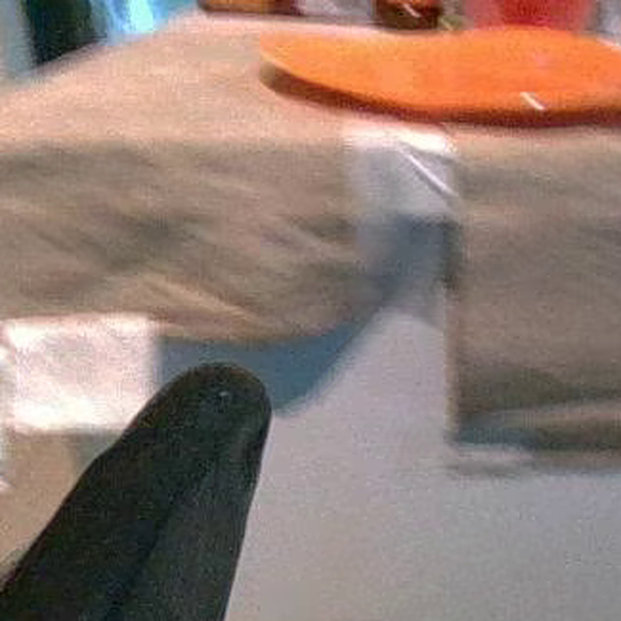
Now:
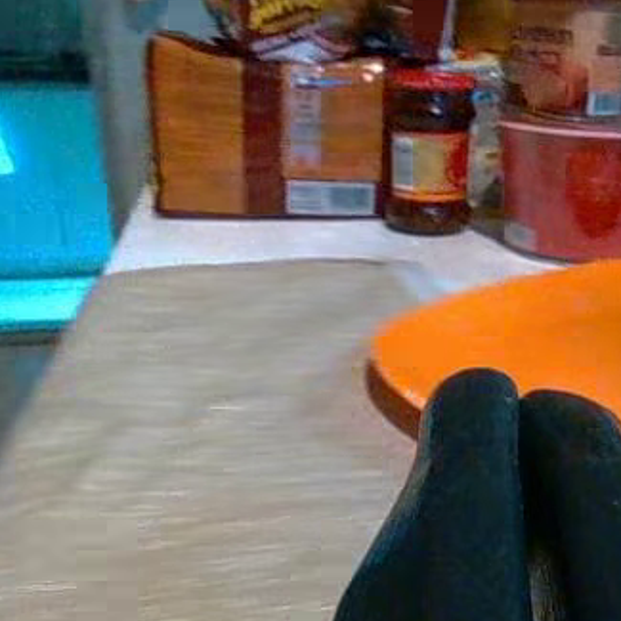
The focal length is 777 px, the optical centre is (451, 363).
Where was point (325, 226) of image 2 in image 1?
[327, 22]
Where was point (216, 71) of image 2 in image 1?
out of view
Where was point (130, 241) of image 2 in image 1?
[177, 23]
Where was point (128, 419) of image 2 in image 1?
[107, 75]
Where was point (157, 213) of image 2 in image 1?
[201, 7]
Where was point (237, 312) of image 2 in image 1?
[215, 48]
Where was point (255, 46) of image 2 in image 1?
out of view
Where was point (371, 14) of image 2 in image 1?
out of view
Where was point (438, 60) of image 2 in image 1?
out of view
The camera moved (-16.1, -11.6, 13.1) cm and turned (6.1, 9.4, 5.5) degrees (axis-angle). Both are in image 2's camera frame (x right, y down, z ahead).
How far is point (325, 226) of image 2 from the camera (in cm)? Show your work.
In image 1: (327, 22)
Lens distortion: small
With the camera's turn undone = (327, 22) rotated by (-6.1, -9.4, -5.5) degrees = (170, 124)
Parallax in x = 170 - 325 = -155 px
Pixels from centre = 170 - 451 = -281 px
Depth = (focal length * move right - pixels from centre * move ahead) / parallax = (777 * (-16.1) - (-281) * 13.1) / (-155) = (-12509.7 - (-3681.1)) / (-155) = -8828.6 / (-155) = 57.0 cm
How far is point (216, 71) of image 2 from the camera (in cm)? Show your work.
In image 1: out of view, so can't triangulate
Depth by eye ≈ 52.6 cm
